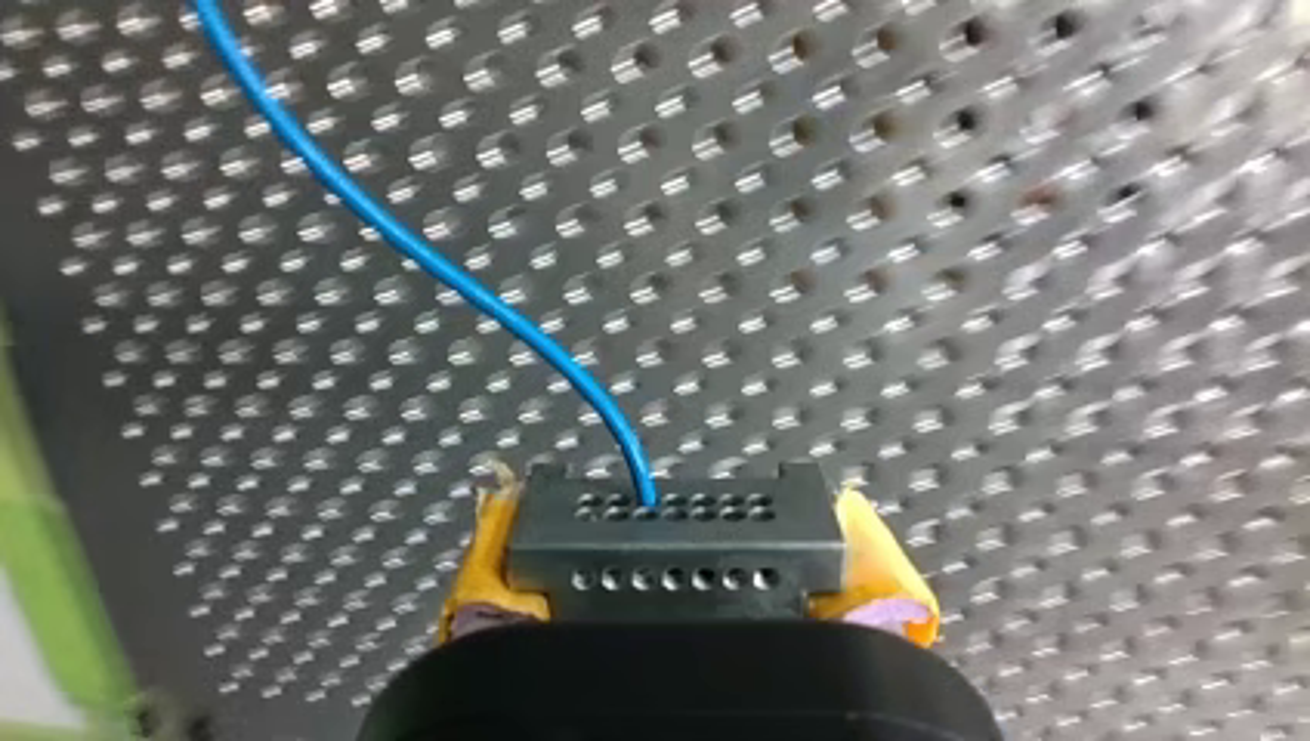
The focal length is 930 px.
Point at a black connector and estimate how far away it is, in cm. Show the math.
Position in the image: (675, 554)
Opposite edges: (508, 541), (841, 541)
Apparent size = 841 - 508 = 333 px
Physical size ≈ 4.0 cm
Depth = focal length · physical size / apparent size = 930 · 4.0 / 333 = 11.2 cm
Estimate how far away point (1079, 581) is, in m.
0.28
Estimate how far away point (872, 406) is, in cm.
26.9
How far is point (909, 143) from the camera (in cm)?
23.3
